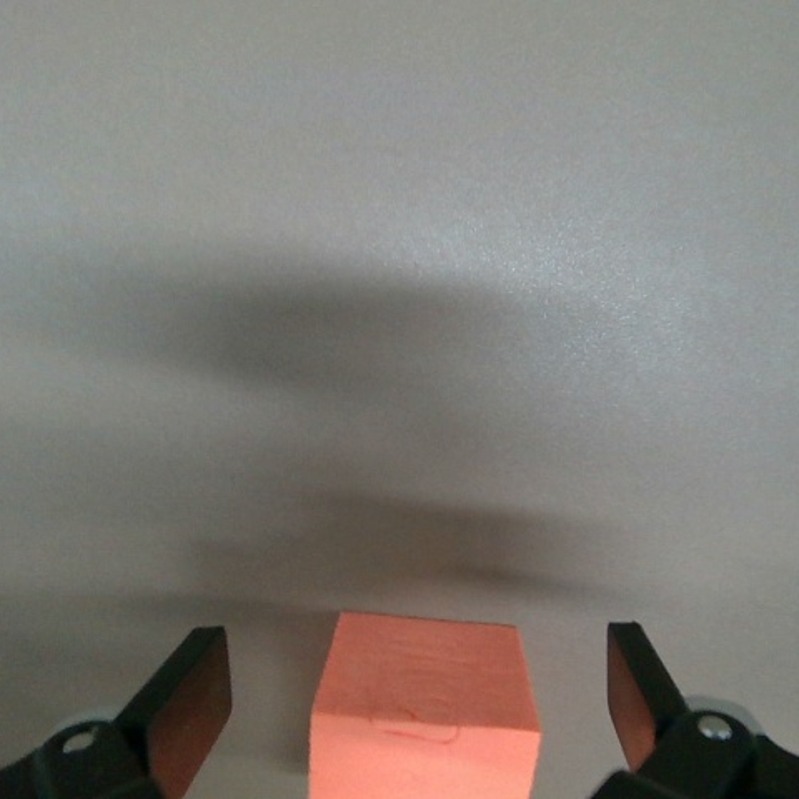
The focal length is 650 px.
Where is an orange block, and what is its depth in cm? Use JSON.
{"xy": [421, 706], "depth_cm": 18.2}
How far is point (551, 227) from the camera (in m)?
0.206
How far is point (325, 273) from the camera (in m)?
0.206
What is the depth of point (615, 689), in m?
0.144
